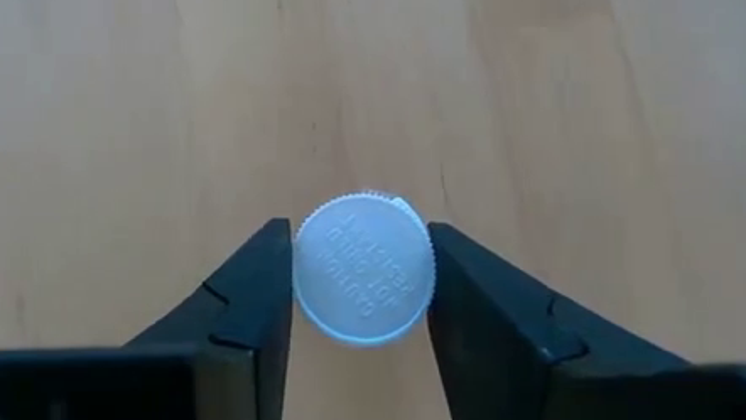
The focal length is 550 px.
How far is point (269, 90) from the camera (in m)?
0.18
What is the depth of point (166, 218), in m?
0.17
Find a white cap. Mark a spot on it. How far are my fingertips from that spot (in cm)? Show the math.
Where the fingertips would meet: at (359, 242), depth ≈ 11.0 cm
White cap: at (362, 250), depth ≈ 9.5 cm
Ahead = object depth - fingertip depth = 9.5 - 11.0 = -1.5 cm
Right of the fingertips ≈ -0.1 cm
Down from the fingertips ≈ -0.1 cm
Distance = √(ahead² + right² + down²) = √((-1.5)² + (-0.1)² + (-0.1)²) = 1.5 cm
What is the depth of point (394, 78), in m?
0.18
